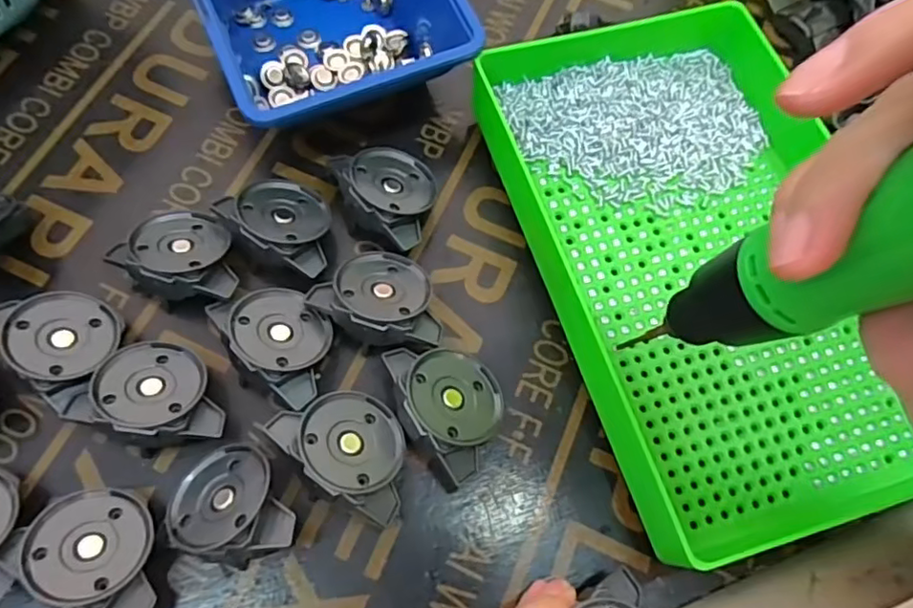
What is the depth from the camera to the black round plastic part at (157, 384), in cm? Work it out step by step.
Edge pixels: (93, 410), (224, 411)
Real size parallel to the image plane ≈ 5.3 cm
Size in pixels = √((224 - 93)² + (411 - 410)²) = 131 px
Focal length ≈ 600 px
Depth = focal length × real size / size in pixels = 600 × 5.3 / 131 = 24.3 cm
